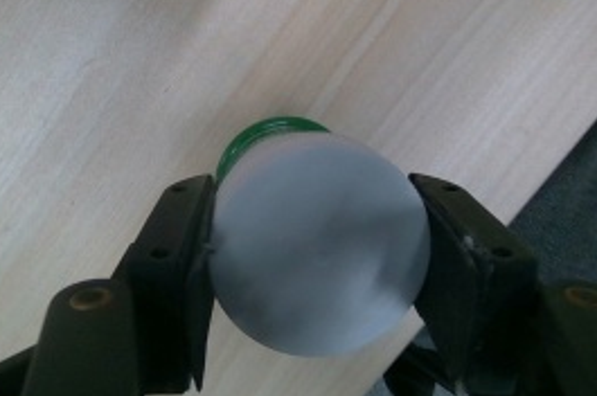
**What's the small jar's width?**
1.5 inches

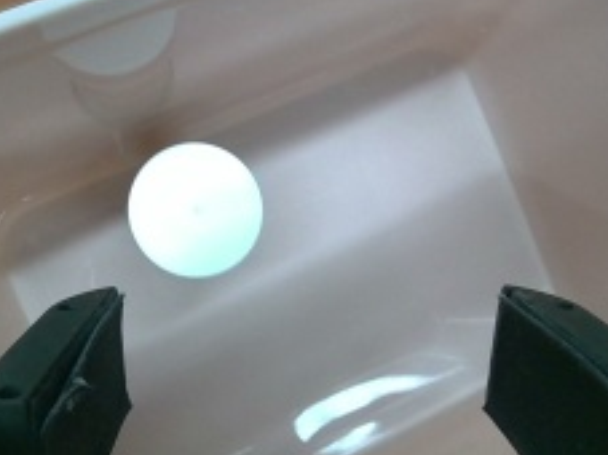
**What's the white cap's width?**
1.6 inches

